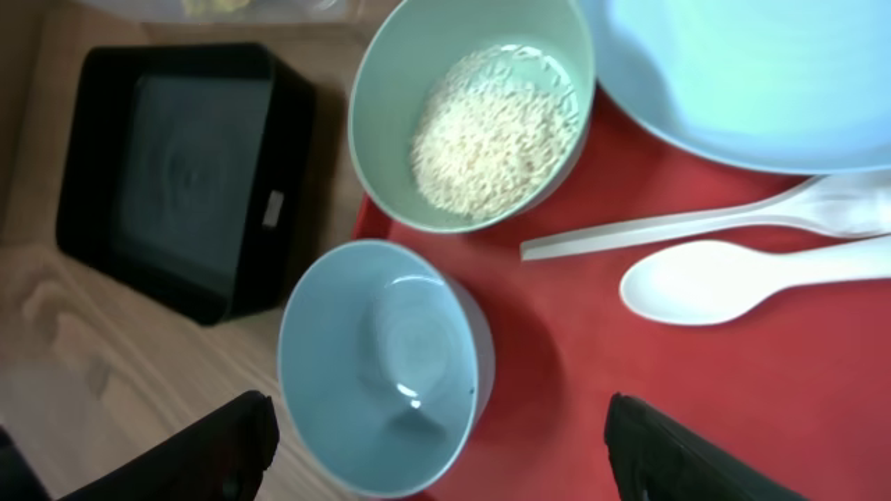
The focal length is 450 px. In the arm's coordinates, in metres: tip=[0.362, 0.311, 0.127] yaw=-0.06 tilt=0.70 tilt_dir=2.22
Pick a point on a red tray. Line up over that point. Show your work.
Red tray: at (585, 376)
Spot straight below the gripper: (577, 345)
Error right in the image ≈ 0.003 m
Error up in the image ≈ -0.014 m
Image right, in the arm's axes = (cos(yaw), sin(yaw)) = (cos(-0.06), sin(-0.06)) = (0.998, -0.060)
Image up, in the arm's axes = (-sin(yaw), cos(yaw)) = (0.060, 0.998)
Move = error right * image right + error up * image up = 0.003 * (0.998, -0.060) + (-0.014) * (0.060, 0.998) = (0.002, -0.014) m
Target = tip + move = (0.362, 0.311) + (0.002, -0.014) = (0.364, 0.297) m
Distance to move = sqrt(0.002^2 + (-0.014)^2) = 0.014 m
Lined up to begin with (within 0.02 m)? 0.014 < 0.02, so yes
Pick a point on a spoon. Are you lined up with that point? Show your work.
Spoon: at (737, 279)
Spot straight below the gripper: (577, 345)
Error right in the image ≈ 0.063 m
Error up in the image ≈ 0.031 m
Image right, in the arm's axes = (cos(yaw), sin(yaw)) = (cos(-0.06), sin(-0.06)) = (0.998, -0.060)
Image up, in the arm's axes = (-sin(yaw), cos(yaw)) = (0.060, 0.998)
Move = error right * image right + error up * image up = 0.063 * (0.998, -0.060) + 0.031 * (0.060, 0.998) = (0.065, 0.027) m
Target = tip + move = (0.362, 0.311) + (0.065, 0.027) = (0.427, 0.338) m
Distance to move = sqrt(0.065^2 + 0.027^2) = 0.070 m
Lined up (within 0.02 m)? 0.070 >= 0.02, so no
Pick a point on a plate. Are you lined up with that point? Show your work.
Plate: at (753, 77)
Spot straight below the gripper: (577, 345)
Error right in the image ≈ 0.073 m
Error up in the image ≈ 0.113 m
Image right, in the arm's axes = (cos(yaw), sin(yaw)) = (cos(-0.06), sin(-0.06)) = (0.998, -0.060)
Image up, in the arm's axes = (-sin(yaw), cos(yaw)) = (0.060, 0.998)
Move = error right * image right + error up * image up = 0.073 * (0.998, -0.060) + 0.113 * (0.060, 0.998) = (0.080, 0.108) m
Target = tip + move = (0.362, 0.311) + (0.080, 0.108) = (0.442, 0.419) m
Distance to move = sqrt(0.080^2 + 0.108^2) = 0.134 m
Lined up (within 0.02 m)? 0.134 >= 0.02, so no
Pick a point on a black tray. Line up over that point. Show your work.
Black tray: at (183, 166)
Spot straight below the gripper: (577, 345)
Error right in the image ≈ -0.326 m
Error up in the image ≈ 0.127 m
Image right, in the arm's axes = (cos(yaw), sin(yaw)) = (cos(-0.06), sin(-0.06)) = (0.998, -0.060)
Image up, in the arm's axes = (-sin(yaw), cos(yaw)) = (0.060, 0.998)
Move = error right * image right + error up * image up = -0.326 * (0.998, -0.060) + 0.127 * (0.060, 0.998) = (-0.318, 0.146) m
Target = tip + move = (0.362, 0.311) + (-0.318, 0.146) = (0.044, 0.457) m
Distance to move = sqrt((-0.318)^2 + 0.146^2) = 0.350 m
Lined up to begin with (within 0.02 m)? 0.350 >= 0.02, so no
